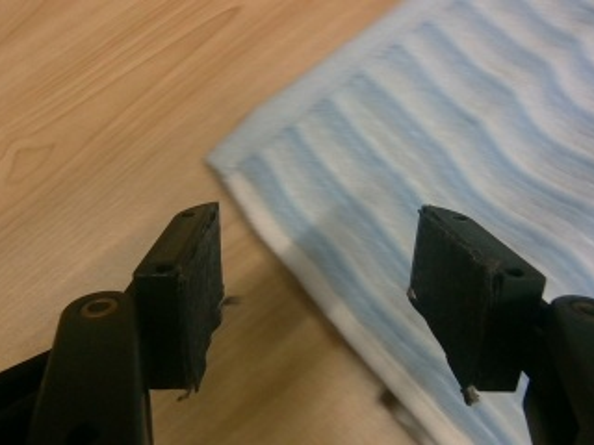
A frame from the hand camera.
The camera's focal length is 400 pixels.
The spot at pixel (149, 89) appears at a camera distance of 6 in.
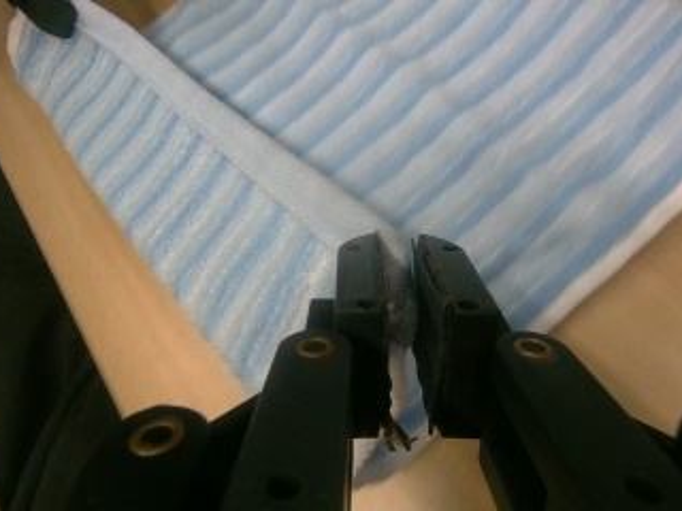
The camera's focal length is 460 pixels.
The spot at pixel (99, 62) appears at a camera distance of 9 in.
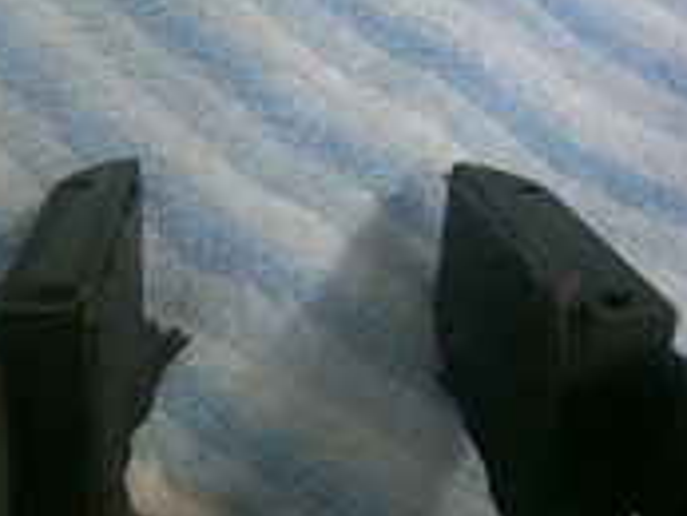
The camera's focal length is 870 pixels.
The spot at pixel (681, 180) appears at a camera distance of 5 in.
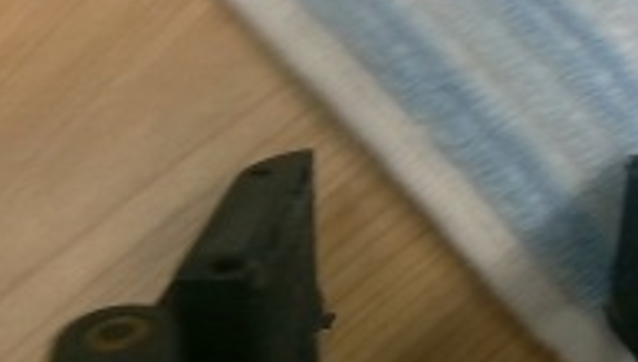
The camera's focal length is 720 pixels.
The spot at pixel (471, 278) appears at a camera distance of 4 in.
